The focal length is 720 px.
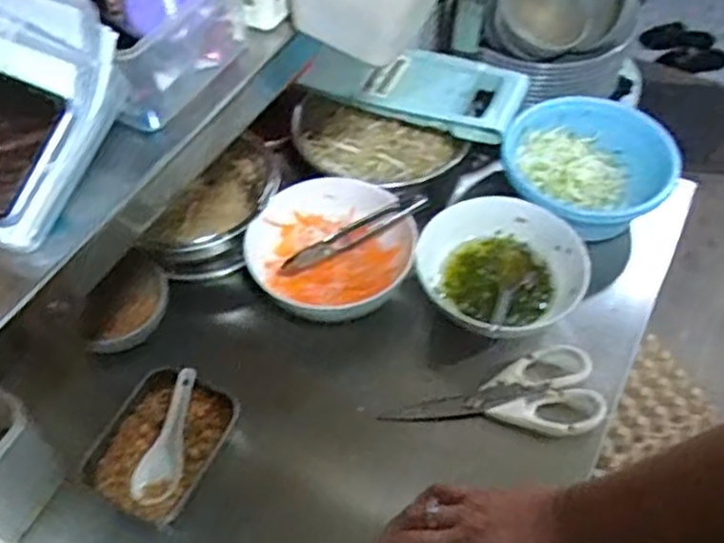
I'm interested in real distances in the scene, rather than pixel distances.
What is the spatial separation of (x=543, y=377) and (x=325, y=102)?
455 millimetres

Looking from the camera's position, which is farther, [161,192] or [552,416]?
[161,192]

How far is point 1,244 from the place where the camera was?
0.372 meters

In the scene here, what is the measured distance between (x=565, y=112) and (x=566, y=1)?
6.25 inches

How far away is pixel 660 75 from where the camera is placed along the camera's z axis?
7.968 ft

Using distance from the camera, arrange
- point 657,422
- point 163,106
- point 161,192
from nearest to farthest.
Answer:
point 163,106
point 161,192
point 657,422

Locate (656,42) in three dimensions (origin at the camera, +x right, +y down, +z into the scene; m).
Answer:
(1.016, -0.790, 2.486)

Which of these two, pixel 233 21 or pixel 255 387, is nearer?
pixel 233 21

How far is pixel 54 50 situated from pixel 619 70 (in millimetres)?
1142

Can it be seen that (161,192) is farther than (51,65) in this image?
Yes

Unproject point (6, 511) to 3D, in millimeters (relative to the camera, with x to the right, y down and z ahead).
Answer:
(-350, 235, 709)

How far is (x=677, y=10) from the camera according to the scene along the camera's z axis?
2.514 meters

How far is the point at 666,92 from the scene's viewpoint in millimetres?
2459

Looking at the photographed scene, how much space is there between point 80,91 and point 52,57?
0.025 m

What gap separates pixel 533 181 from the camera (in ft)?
2.753

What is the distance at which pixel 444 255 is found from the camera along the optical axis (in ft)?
2.718

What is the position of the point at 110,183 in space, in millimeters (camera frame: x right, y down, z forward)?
(-146, -51, 420)

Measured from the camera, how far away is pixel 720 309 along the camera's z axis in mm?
1788

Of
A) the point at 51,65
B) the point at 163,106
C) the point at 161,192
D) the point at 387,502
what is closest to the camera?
the point at 51,65

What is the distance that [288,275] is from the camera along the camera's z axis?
0.776 m

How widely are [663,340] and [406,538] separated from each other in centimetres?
135.2

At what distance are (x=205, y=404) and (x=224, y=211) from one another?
0.252m

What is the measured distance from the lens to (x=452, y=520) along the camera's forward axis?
57.3cm
